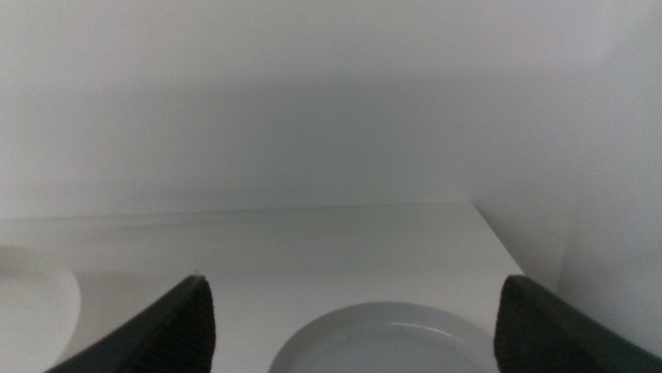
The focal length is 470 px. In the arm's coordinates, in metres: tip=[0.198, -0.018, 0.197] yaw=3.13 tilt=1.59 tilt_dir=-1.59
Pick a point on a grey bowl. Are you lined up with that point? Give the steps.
Grey bowl: pixel (383, 342)
Where the gripper would land if it went straight down: below the picture
Gap right in the picture ~ 0.030 m
Gap up in the picture ~ 0.228 m
Picture right, in the arm's axes = (cos(yaw), sin(yaw)) = (cos(3.13), sin(3.13)) = (-1.000, 0.012)
Picture up, in the arm's axes = (-sin(yaw), cos(yaw)) = (-0.012, -1.000)
Move = gap right * picture right + gap up * picture up = 0.030 * (-1.000, 0.012) + 0.228 * (-0.012, -1.000) = (-0.033, -0.228) m
Target = tip + move = (0.198, -0.018) + (-0.033, -0.228) = (0.165, -0.246) m
Distance to move = sqrt((-0.033)**2 + (-0.228)**2) = 0.230 m
Lined up (within 0.02 m)? 0.230 >= 0.02, so no
